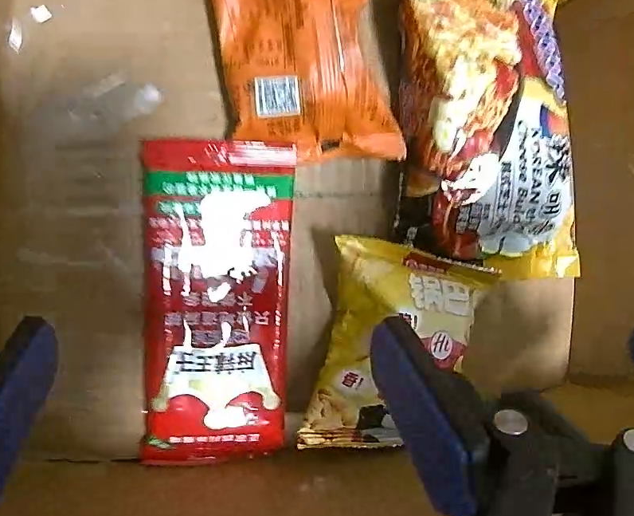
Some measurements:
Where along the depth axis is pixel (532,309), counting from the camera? about 26.6 cm
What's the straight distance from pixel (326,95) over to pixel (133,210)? about 8.9 cm
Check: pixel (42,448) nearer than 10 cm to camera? no
